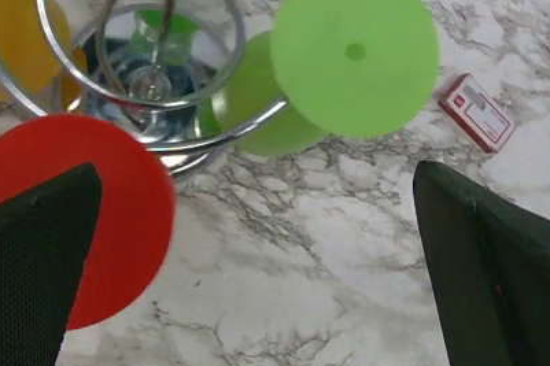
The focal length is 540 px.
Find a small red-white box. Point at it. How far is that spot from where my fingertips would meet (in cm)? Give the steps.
Where the fingertips would meet: at (257, 173), depth ~ 14.9 cm
Small red-white box: at (465, 102), depth ~ 49.1 cm
Forward = object depth - fingertip depth = 49.1 - 14.9 = 34.2 cm
Right of the fingertips ~ 17.4 cm
Down from the fingertips ~ -2.2 cm
Straight-line distance = sqrt(forward**2 + right**2 + down**2) = sqrt(34.2**2 + 17.4**2 + (-2.2)**2) = 38.4 cm
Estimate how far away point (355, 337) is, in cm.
45.1
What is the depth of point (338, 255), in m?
0.457
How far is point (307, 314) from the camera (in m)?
0.444
